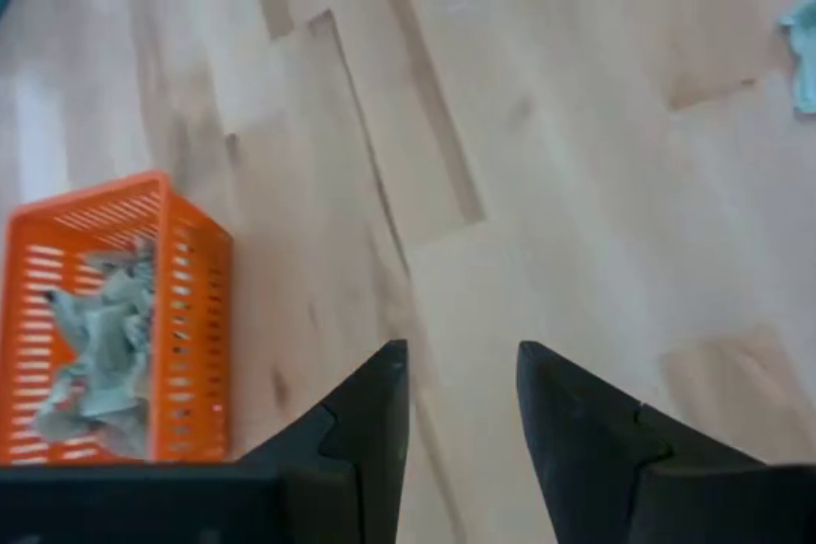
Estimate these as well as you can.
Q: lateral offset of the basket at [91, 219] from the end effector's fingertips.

18.8cm to the left.

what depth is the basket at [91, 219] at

26.2cm.

